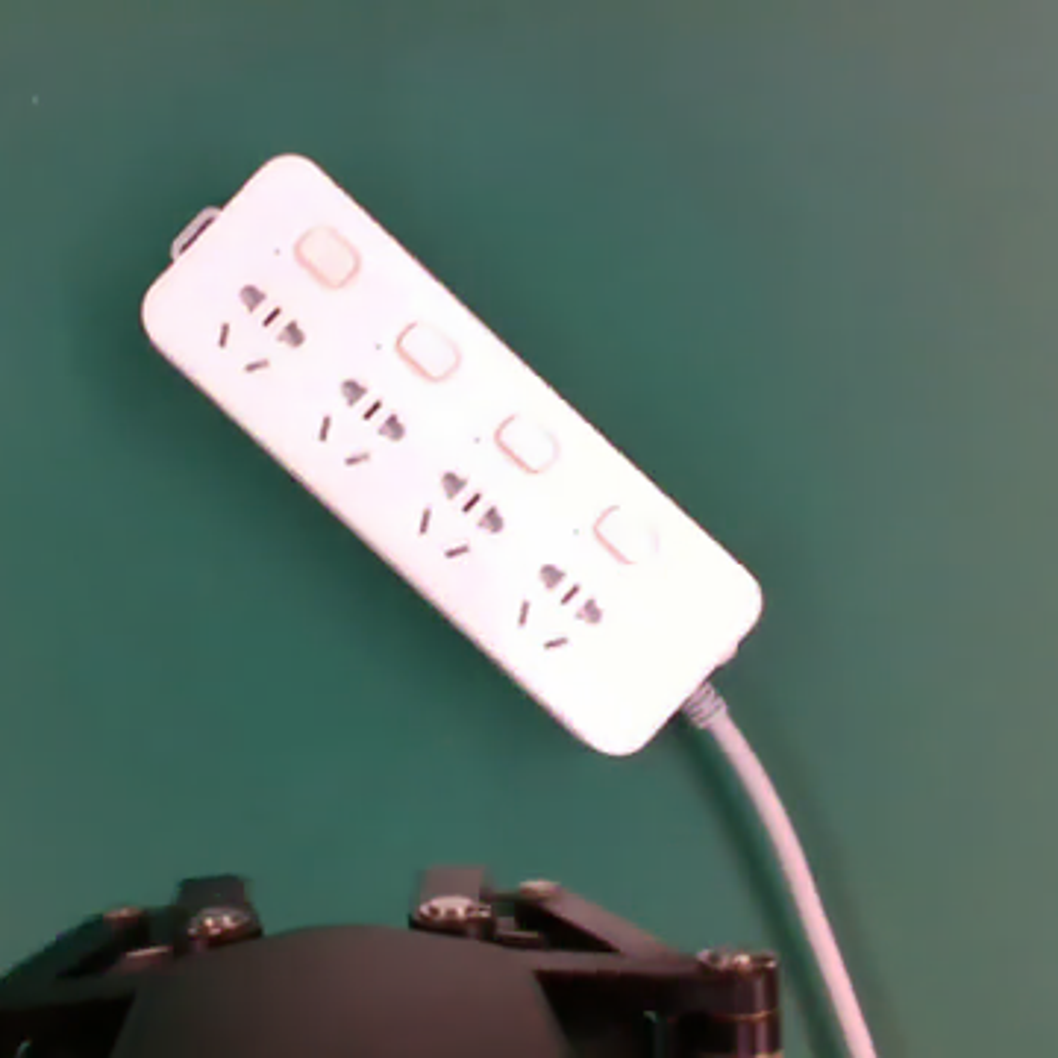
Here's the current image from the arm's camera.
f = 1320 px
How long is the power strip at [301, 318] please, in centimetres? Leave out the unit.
21.1
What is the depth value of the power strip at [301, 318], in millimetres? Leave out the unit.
407
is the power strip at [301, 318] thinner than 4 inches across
yep
